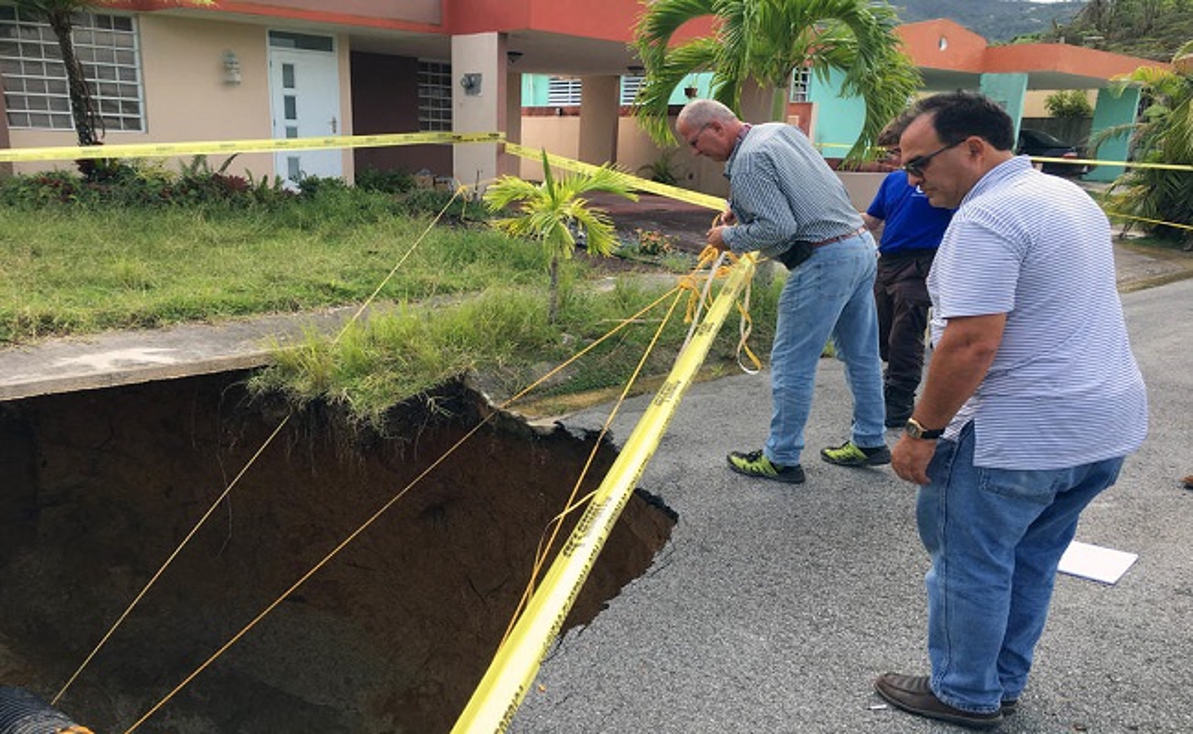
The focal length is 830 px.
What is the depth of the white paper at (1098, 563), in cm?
334.4
